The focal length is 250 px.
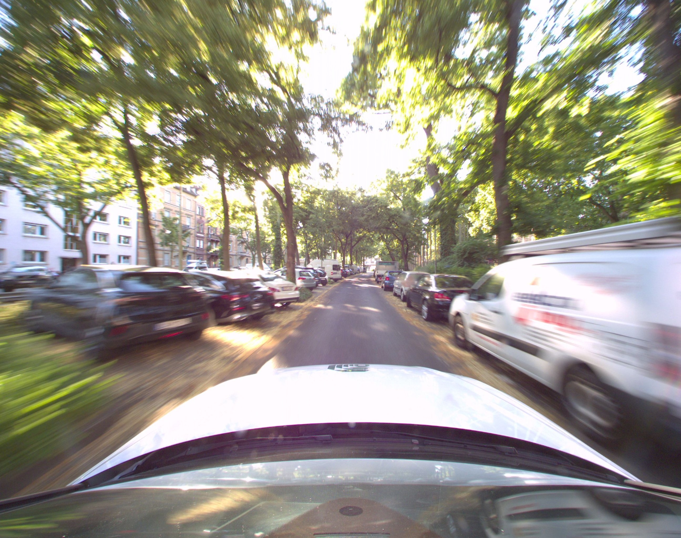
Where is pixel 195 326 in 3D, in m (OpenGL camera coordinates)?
(-2.84, -1.11, -4.82)

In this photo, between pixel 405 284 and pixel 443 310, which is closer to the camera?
pixel 443 310

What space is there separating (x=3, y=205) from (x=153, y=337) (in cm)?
3616

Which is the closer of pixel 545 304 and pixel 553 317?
pixel 553 317

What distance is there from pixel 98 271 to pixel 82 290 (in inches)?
16.5

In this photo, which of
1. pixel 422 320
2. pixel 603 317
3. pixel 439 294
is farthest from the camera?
pixel 422 320

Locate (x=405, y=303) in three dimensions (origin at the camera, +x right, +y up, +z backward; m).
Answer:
(2.77, -1.62, -11.75)

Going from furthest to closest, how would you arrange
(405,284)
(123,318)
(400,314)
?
(405,284)
(400,314)
(123,318)

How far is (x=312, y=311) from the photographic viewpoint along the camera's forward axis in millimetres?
9366

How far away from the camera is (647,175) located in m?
5.37

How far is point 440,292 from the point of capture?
7.08 meters

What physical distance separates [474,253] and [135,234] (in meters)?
45.6

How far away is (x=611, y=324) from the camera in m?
2.21

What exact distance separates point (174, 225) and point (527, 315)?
34.1 meters

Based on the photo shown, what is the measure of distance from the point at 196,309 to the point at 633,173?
918cm

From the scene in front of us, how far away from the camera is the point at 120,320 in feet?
13.0

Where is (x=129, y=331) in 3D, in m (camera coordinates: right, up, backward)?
(-3.37, -0.99, -3.98)

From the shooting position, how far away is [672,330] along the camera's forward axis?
6.25ft

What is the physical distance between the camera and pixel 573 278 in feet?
8.79

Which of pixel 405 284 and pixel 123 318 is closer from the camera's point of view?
pixel 123 318

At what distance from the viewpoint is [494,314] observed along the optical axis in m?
3.88

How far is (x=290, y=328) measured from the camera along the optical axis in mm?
6741

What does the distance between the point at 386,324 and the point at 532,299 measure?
4.22m
